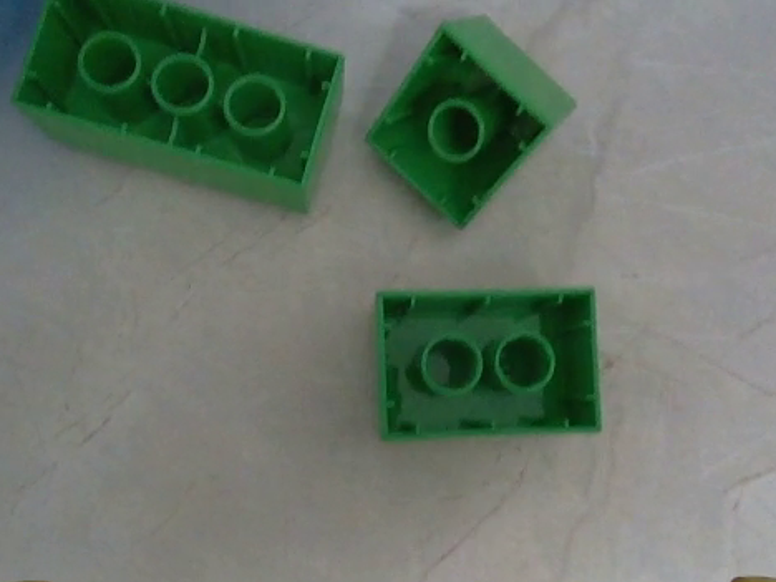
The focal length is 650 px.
In a copy of this image mirrored top-to-bottom, is the green lego at x=193, y=95 to the left or right of the green brick at x=473, y=106? -> left
If you cut the photo vertically between the green brick at x=473, y=106 and the green lego at x=193, y=95, would the green lego at x=193, y=95 be on the right-hand piece? -> no
